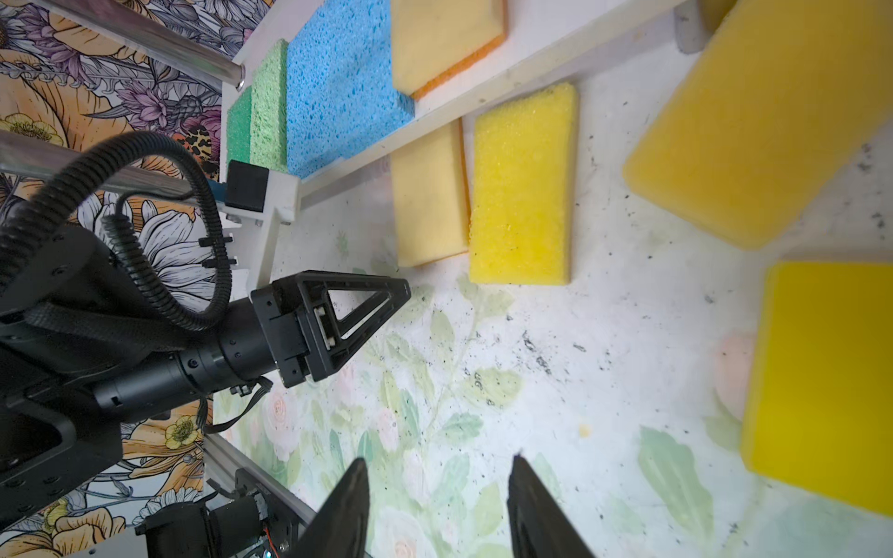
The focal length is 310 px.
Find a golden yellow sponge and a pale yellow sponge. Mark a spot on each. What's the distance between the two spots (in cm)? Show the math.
Golden yellow sponge: pixel (795, 433), depth ~ 12.7 cm
Pale yellow sponge: pixel (525, 134), depth ~ 21.0 cm
Difference across the image ~ 17.5 cm
Depth difference = 21.0 - 12.7 = 8.3 cm
Straight-line distance = sqrt(difference across the image**2 + depth difference**2) = sqrt(17.5**2 + 8.3**2) = 19.4 cm
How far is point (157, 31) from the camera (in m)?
0.350
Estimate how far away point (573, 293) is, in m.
0.205
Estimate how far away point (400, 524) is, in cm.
29.6
